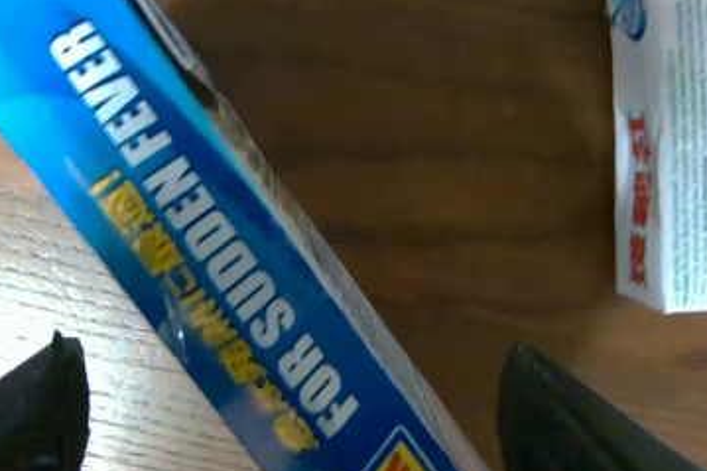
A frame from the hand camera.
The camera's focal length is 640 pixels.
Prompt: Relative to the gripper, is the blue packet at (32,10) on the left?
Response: Yes

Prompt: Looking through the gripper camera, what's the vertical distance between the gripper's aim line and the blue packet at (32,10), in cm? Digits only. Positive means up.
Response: 5.6

